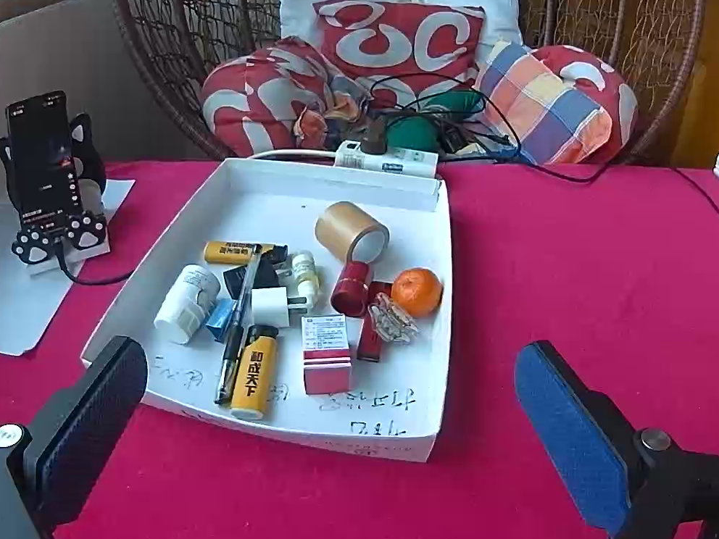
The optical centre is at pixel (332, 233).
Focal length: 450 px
- If the camera's axes are x right, y forward, z up, what are the coordinates of the white bottle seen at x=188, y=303 relative to the camera, in centimeters?
= (-11.1, 33.9, -6.4)
- I need the 3D location of the tape roll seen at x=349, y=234 in the camera's coordinate frame (x right, y forward, z up). What is it in centimeters?
= (1.8, 38.4, -1.0)
